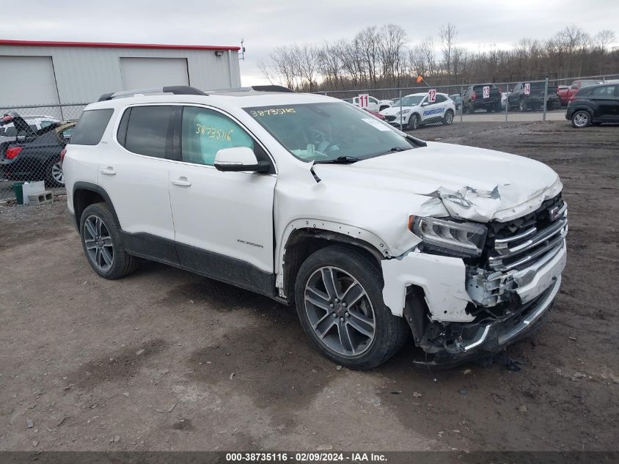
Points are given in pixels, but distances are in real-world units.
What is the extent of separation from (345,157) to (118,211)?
104 inches

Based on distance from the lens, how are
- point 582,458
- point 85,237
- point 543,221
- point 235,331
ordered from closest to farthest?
1. point 582,458
2. point 543,221
3. point 235,331
4. point 85,237

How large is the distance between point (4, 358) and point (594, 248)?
5.86 meters

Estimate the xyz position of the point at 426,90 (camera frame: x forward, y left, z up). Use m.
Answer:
(27.39, -6.12, 7.40)

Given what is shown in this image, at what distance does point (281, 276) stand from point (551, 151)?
1146cm

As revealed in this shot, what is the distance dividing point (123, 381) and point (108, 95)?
3.68 m

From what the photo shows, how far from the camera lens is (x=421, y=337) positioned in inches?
127

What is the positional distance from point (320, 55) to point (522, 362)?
49.8m

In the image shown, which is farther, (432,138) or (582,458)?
(432,138)

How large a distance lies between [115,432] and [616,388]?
3.12 metres

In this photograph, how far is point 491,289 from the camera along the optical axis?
119 inches

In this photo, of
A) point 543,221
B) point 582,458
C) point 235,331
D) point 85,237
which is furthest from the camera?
point 85,237

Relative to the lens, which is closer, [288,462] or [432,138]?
[288,462]

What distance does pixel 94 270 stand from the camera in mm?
6064

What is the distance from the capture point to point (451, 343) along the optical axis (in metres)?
3.20

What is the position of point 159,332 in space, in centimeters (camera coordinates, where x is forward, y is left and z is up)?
(454, 130, -87)

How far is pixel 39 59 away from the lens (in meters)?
22.7

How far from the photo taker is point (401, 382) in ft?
11.6

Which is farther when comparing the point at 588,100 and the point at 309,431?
the point at 588,100

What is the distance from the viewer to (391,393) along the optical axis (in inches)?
135

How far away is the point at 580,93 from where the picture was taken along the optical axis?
1790 centimetres

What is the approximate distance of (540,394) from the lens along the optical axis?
3298 millimetres

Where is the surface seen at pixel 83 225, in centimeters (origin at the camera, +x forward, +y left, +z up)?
(588, 253, 7)
